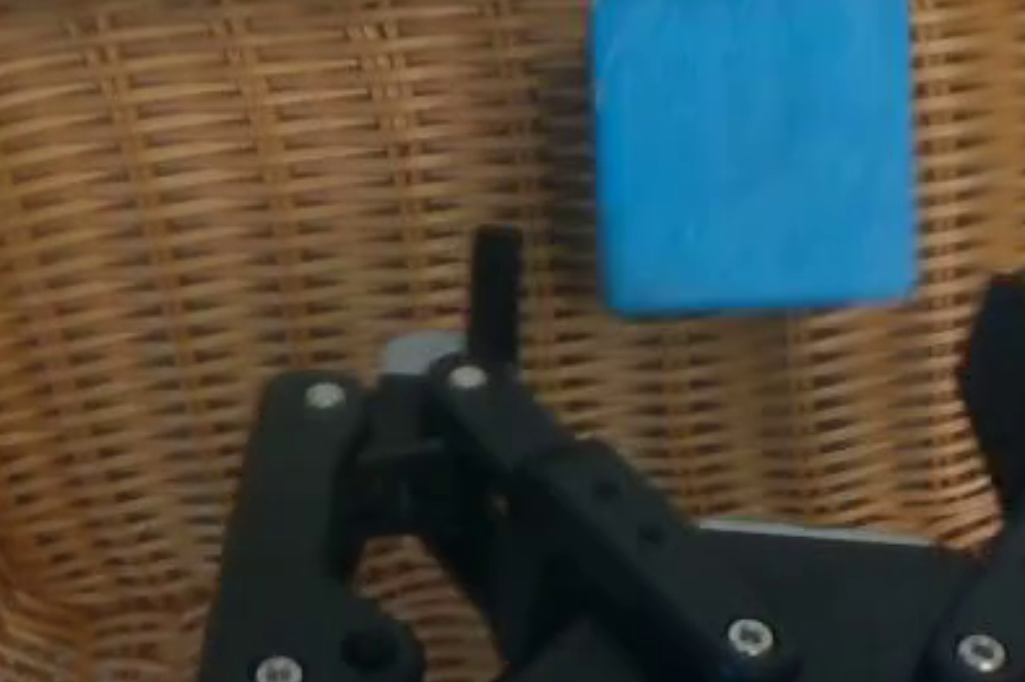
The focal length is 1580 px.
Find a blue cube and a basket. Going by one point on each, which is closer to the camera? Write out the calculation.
Blue cube: at (753, 102), depth ≈ 24.8 cm
Basket: at (94, 149), depth ≈ 29.9 cm
Compare the depths: 24.8 < 29.9
Answer: blue cube
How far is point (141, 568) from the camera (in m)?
0.348
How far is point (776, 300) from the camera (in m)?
0.262
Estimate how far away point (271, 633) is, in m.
0.148
